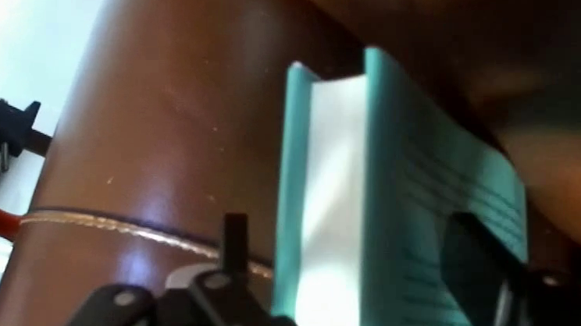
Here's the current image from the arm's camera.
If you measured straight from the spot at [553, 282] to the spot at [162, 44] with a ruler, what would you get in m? 0.157
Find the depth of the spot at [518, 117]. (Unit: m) 0.216
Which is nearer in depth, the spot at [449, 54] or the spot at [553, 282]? spot at [553, 282]
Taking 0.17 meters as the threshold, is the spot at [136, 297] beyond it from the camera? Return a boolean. false
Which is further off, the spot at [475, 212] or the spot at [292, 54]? spot at [292, 54]
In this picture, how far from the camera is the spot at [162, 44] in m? 0.219
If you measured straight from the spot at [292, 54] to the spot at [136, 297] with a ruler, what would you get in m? 0.144
